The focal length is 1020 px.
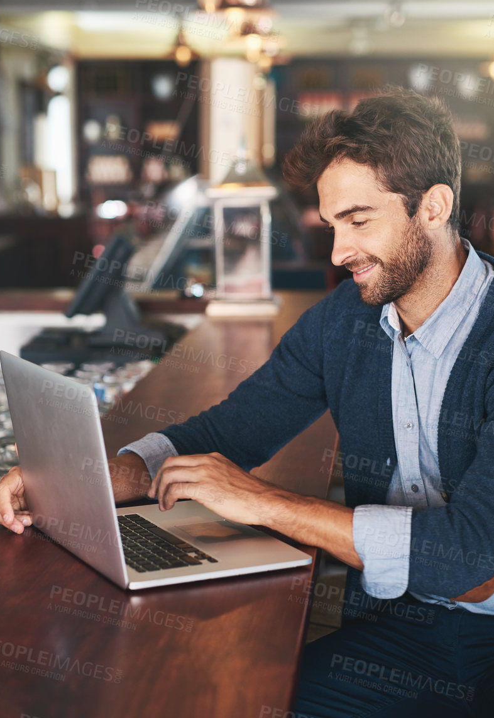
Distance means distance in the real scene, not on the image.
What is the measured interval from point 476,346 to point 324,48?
1447 centimetres

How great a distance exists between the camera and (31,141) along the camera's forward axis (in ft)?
44.1

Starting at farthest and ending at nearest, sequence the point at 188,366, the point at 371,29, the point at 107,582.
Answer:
the point at 371,29 > the point at 188,366 > the point at 107,582

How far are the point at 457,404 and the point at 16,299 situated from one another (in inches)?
118

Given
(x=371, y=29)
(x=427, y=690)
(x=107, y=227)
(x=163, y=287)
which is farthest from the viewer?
(x=371, y=29)

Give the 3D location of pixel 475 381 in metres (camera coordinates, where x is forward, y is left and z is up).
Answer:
(1.78, -0.40, -0.04)

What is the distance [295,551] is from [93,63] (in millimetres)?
14937

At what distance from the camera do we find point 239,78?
7597 mm

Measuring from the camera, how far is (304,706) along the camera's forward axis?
1772mm

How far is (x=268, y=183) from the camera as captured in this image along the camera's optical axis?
12.9 ft

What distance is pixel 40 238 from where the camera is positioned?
36.7ft

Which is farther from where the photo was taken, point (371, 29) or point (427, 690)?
point (371, 29)

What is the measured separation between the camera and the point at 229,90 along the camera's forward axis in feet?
23.6

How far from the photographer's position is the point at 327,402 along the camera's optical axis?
2.11 meters

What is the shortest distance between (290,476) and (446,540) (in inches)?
21.3

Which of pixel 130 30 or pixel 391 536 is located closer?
pixel 391 536

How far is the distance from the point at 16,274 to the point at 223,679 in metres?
9.23

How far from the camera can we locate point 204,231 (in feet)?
17.7

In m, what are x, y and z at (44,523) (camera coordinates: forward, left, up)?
(1.61, 0.32, -0.26)

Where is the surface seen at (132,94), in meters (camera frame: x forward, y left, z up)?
(15.47, 1.71, 3.96)

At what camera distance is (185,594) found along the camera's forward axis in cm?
139

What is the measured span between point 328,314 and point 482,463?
1.92 feet

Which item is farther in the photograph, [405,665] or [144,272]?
[144,272]
